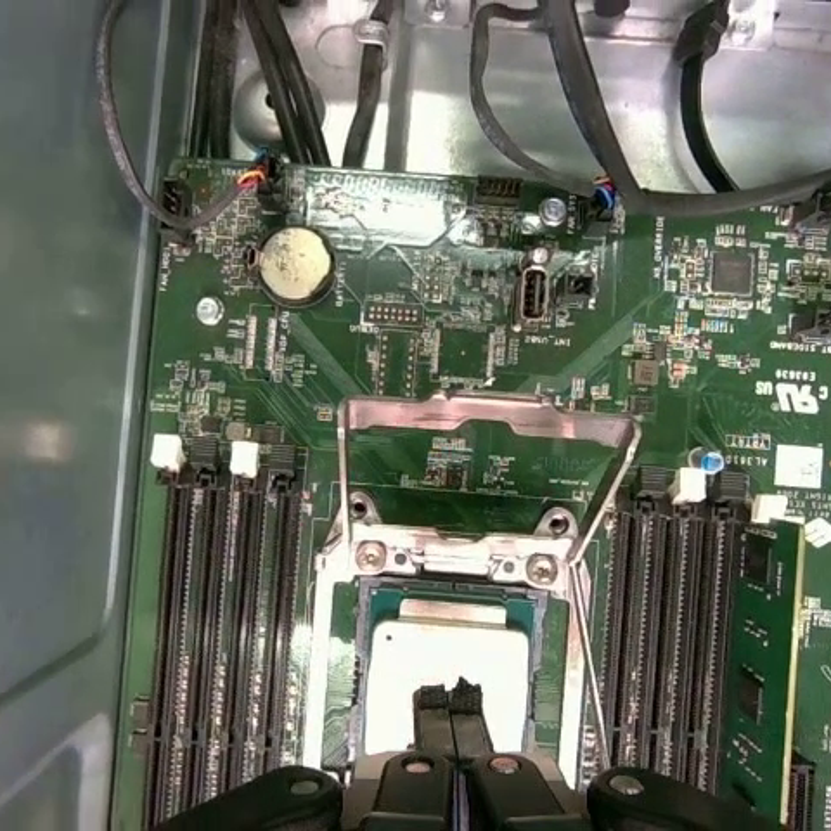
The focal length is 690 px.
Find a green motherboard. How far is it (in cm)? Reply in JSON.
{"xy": [371, 338], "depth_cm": 19.4}
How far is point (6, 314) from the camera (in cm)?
13.0
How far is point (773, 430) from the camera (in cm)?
19.1
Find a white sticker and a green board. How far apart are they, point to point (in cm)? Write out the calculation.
White sticker: at (798, 463), depth: about 19.1 cm
Green board: at (667, 328), depth: about 19.3 cm
Offset across the image: about 5.3 cm
Depth offset = 19.3 - 19.1 = 0.2 cm
Straight-line distance = sqrt(offset across the image^2 + depth offset^2) = sqrt(5.3^2 + 0.2^2) = 5.3 cm
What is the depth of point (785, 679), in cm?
15.9
